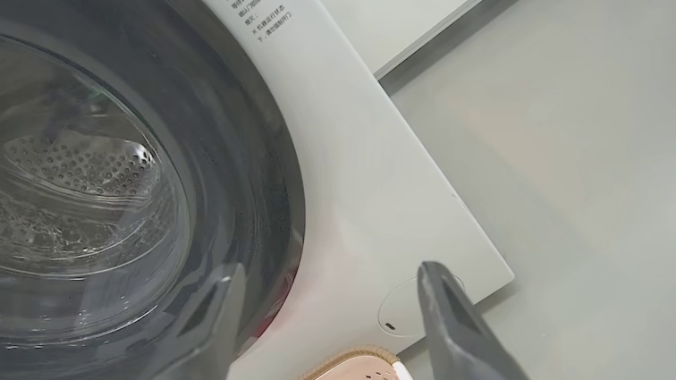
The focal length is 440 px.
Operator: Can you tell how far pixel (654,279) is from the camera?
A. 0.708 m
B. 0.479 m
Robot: B. 0.479 m
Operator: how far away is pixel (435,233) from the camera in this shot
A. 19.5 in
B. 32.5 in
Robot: A. 19.5 in
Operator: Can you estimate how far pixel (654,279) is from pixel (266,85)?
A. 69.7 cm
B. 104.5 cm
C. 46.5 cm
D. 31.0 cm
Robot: C. 46.5 cm
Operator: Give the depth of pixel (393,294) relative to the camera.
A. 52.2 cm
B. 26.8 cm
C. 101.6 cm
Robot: A. 52.2 cm
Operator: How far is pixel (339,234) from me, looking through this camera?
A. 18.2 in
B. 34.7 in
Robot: A. 18.2 in
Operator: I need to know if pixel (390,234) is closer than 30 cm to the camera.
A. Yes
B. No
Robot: B. No
